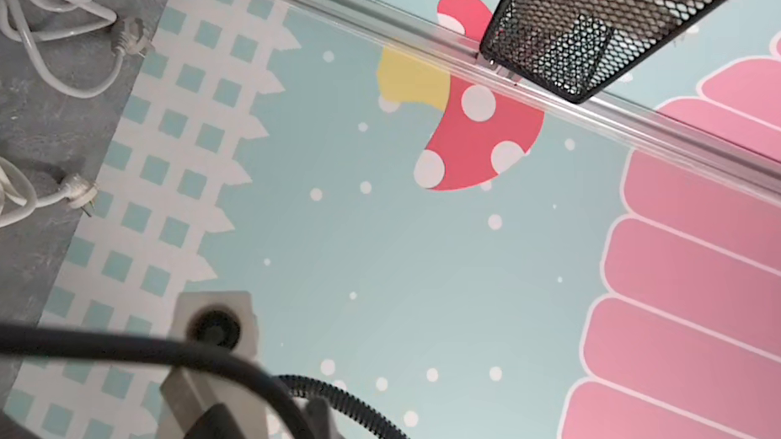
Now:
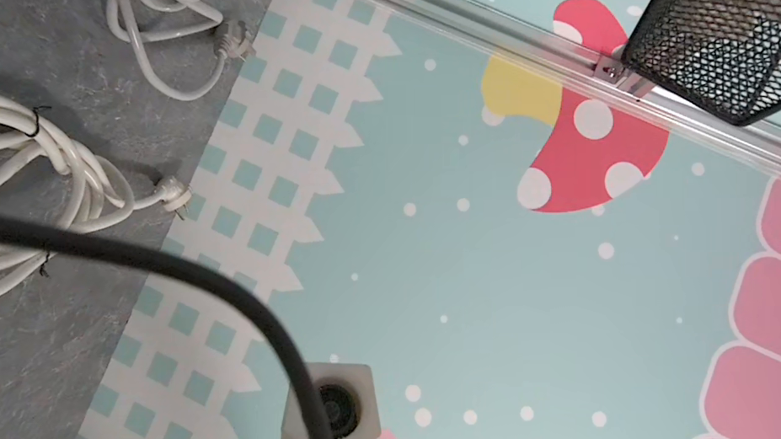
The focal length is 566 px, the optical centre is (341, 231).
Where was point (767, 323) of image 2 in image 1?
[631, 277]
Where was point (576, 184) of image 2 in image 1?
[466, 162]
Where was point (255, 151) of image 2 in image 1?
[161, 145]
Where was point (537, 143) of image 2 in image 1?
[430, 127]
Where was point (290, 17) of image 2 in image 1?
[189, 12]
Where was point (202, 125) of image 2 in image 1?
[105, 122]
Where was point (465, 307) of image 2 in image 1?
[371, 282]
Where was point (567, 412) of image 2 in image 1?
[467, 370]
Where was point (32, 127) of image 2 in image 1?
out of view
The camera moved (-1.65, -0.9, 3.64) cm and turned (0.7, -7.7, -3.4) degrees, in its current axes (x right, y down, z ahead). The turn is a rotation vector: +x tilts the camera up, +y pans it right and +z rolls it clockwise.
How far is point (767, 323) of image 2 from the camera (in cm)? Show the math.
Match in image 1: (631, 277)
Lens distortion: small
With the camera's turn undone = (631, 277) rotated by (-0.7, 7.7, 3.4) degrees = (731, 309)
Shift in x = 731 - 767 = -36 px
Pixels from centre = 731 - 341 = 390 px
Depth = (focal length · move right - pixels from centre · move ahead) / shift = (566 · (-1.65) - 390 · 3.64) / (-36) = (-933.9 - 1419.6) / (-36) = -2353.5 / (-36) = 65.4 cm
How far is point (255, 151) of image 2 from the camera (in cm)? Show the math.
Match in image 1: (161, 145)
Lens distortion: small
With the camera's turn undone = (161, 145) rotated by (-0.7, 7.7, 3.4) degrees = (247, 147)
Shift in x = 247 - 255 = -8 px, too small to triangulate
Depth ≈ 70.9 cm
